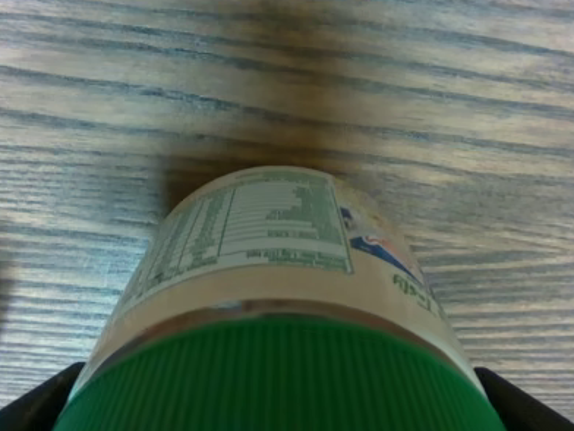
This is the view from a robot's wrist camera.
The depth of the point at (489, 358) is 138mm.
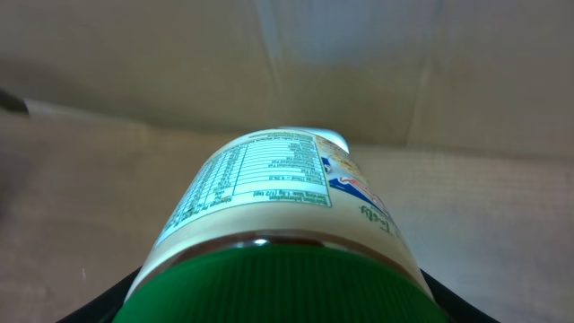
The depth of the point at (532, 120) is 277mm.
